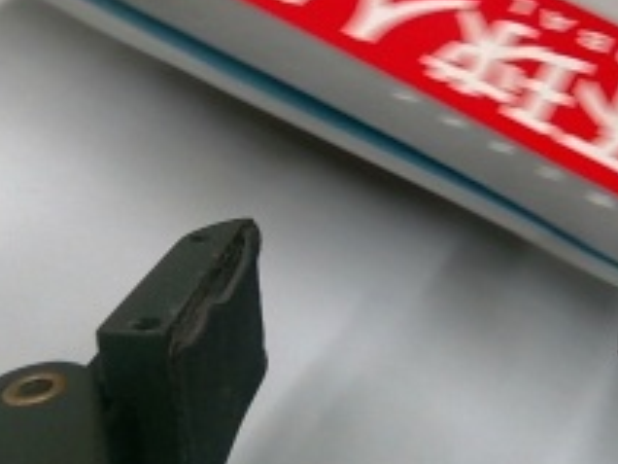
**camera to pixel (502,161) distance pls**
around 12 cm

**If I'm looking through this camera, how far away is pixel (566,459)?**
around 12 cm

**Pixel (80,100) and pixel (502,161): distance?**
around 11 cm

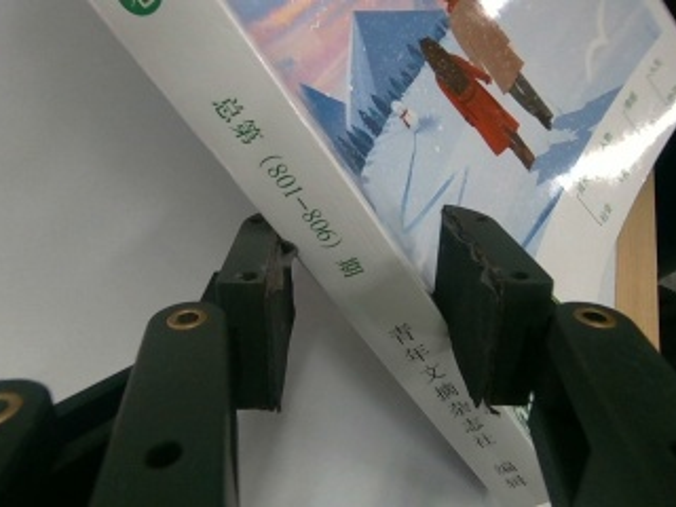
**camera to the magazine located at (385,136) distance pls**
around 12 cm

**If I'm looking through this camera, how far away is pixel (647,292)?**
around 21 cm

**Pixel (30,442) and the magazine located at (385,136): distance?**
around 10 cm

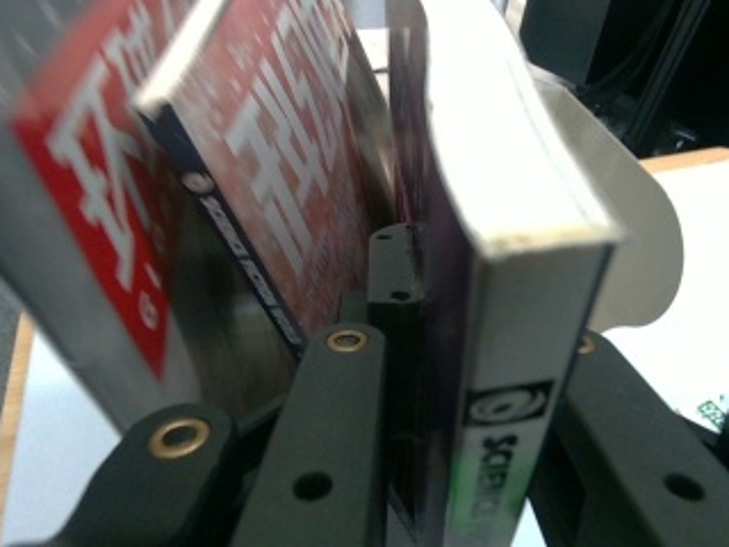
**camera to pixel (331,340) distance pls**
around 8 cm

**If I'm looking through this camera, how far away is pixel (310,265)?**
around 13 cm

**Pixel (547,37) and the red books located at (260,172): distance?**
around 213 cm

